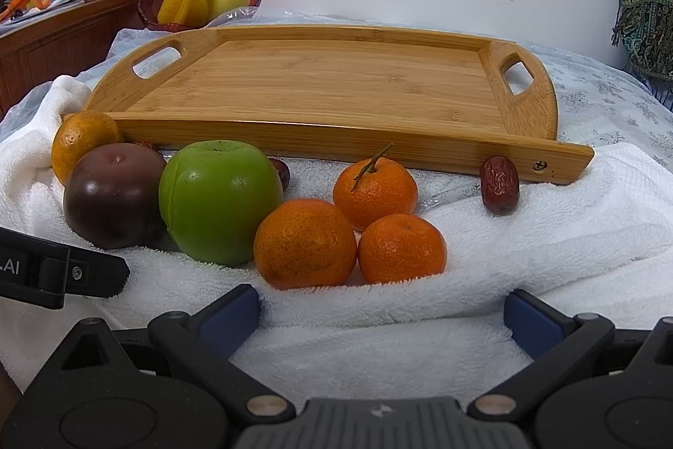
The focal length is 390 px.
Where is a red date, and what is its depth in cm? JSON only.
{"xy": [499, 175], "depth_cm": 19.4}
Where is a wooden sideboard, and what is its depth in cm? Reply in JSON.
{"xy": [67, 42], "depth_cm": 41.0}
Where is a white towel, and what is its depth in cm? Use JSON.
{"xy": [624, 244], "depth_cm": 16.8}
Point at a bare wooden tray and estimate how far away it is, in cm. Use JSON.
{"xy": [333, 92], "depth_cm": 28.9}
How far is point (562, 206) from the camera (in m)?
0.20
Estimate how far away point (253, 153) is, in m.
0.16
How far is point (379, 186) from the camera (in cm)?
17.6
